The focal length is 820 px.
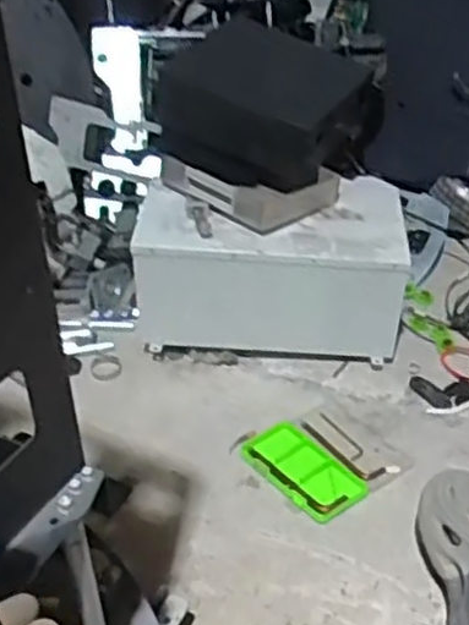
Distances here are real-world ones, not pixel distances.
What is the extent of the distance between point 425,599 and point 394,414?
1.196ft

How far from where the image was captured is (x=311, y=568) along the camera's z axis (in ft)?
3.416

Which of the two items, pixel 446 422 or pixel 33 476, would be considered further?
pixel 446 422

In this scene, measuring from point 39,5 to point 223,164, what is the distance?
430mm

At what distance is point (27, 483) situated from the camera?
1.937ft

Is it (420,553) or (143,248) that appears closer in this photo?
(420,553)

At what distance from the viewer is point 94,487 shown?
0.616m

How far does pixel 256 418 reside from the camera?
1.284m

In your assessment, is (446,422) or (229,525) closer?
(229,525)

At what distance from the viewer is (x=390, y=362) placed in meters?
1.383

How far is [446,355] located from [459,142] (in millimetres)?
548

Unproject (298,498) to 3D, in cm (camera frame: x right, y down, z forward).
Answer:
(9.0, 26.5, 114.1)

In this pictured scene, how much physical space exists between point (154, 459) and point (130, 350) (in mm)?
254

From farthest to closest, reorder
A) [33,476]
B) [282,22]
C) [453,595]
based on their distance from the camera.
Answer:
[282,22], [453,595], [33,476]

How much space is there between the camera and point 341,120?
1.381m

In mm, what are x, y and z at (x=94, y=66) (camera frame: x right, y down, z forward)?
(-240, -419, 1586)

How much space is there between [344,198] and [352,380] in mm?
303

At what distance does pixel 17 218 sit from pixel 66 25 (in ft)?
3.891

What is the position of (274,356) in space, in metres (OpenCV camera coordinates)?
(0.069, 0.077, 1.393)

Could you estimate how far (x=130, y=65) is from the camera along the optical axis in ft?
5.173

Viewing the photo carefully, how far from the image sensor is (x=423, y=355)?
4.633ft

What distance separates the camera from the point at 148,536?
1095mm

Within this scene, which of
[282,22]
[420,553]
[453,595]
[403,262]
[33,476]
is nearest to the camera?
[33,476]
